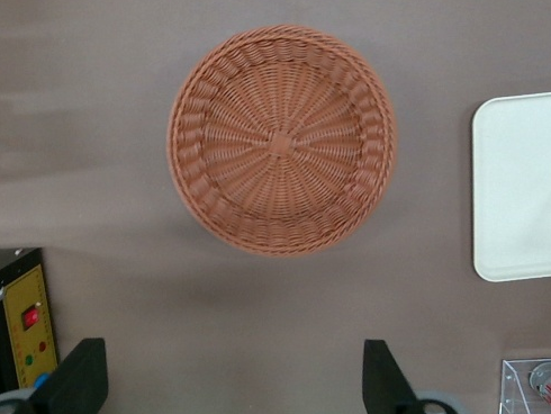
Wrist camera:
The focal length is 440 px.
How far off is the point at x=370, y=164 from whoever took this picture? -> The camera is 58.2 cm from the point at x=370, y=164.
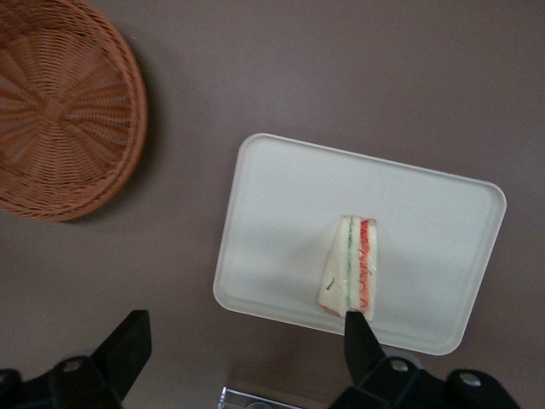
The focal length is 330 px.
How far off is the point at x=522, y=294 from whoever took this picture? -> The camera is 48.0 cm from the point at x=522, y=294.
